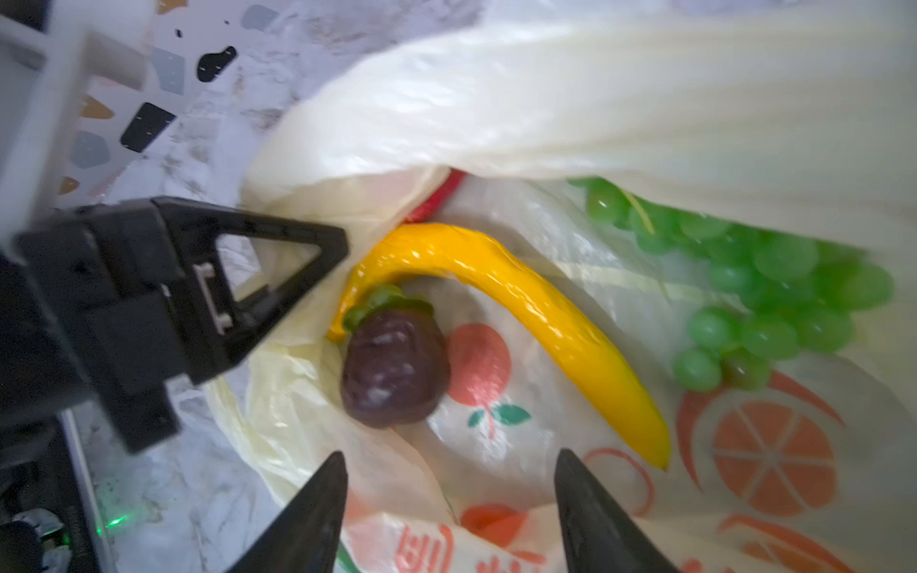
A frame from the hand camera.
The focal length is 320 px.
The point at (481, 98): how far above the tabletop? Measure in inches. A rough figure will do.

Around 5in

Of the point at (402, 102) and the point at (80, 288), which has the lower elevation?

The point at (402, 102)

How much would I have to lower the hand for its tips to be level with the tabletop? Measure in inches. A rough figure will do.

Around 3in

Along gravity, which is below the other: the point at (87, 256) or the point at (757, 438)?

The point at (757, 438)

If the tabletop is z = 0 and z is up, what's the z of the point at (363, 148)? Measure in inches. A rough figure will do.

Around 4in

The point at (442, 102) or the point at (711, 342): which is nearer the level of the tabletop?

The point at (711, 342)

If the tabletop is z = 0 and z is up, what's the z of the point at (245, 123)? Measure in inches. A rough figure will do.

Around 0in

